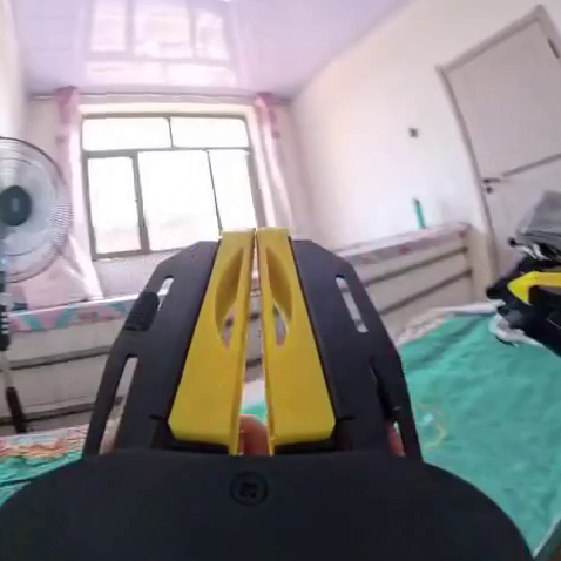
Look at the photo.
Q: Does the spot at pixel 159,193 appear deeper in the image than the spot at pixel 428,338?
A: Yep
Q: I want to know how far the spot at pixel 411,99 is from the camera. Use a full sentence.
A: The spot at pixel 411,99 has a depth from the camera of 3.64m.
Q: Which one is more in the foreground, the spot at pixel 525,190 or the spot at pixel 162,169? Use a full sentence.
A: In the comparison between the spot at pixel 525,190 and the spot at pixel 162,169, the closer to the camera is the spot at pixel 525,190.
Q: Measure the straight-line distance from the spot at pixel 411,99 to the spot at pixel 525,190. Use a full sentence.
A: Going straight from the spot at pixel 411,99 to the spot at pixel 525,190 covers 1.85m.
